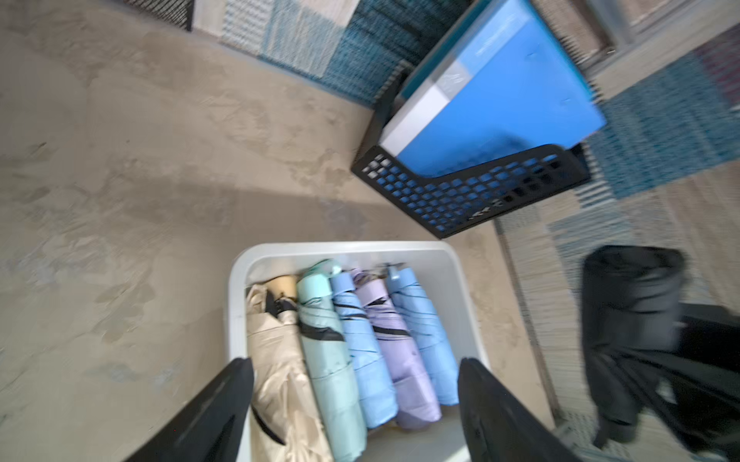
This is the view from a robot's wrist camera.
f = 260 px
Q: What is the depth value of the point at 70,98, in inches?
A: Approx. 11.8 in.
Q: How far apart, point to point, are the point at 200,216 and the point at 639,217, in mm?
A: Approx. 816 mm.
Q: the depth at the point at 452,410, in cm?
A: Approx. 32.1 cm.
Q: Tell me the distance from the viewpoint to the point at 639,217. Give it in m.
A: Approx. 0.539 m.
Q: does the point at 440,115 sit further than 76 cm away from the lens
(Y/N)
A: N.
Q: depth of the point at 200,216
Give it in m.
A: Approx. 0.332 m.
